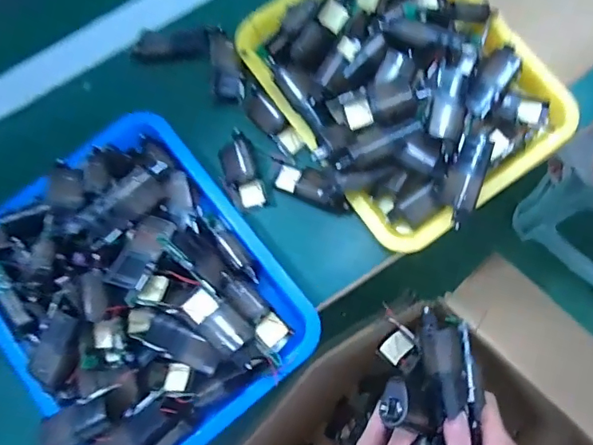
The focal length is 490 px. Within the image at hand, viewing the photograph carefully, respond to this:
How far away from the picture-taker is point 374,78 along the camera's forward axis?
1.707 feet

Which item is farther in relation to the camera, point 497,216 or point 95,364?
point 497,216

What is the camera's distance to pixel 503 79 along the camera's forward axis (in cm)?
50.8

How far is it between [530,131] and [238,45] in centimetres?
34.9

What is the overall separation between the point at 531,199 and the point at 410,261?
0.393m

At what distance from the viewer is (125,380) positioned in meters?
0.505

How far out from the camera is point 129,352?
20.37 inches

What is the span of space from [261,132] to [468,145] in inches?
9.26

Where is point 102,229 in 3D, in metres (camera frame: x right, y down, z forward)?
(-0.186, 0.006, 0.537)

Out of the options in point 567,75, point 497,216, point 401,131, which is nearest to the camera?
point 401,131

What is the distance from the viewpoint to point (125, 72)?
651mm

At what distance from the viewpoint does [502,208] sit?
1.324m

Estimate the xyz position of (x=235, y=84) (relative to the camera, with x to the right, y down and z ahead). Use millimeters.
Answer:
(-66, -162, 599)

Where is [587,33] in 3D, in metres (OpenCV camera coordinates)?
(0.343, -0.225, 0.526)

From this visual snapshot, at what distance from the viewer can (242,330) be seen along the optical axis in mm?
488

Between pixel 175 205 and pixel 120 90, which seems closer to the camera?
pixel 175 205

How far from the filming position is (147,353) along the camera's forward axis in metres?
0.513

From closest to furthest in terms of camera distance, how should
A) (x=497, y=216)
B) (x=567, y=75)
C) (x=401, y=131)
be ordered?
(x=401, y=131) < (x=567, y=75) < (x=497, y=216)

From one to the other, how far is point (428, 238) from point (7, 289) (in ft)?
1.360

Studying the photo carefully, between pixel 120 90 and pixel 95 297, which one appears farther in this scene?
pixel 120 90

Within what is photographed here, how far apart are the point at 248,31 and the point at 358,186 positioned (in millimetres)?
230

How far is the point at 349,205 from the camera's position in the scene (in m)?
0.525
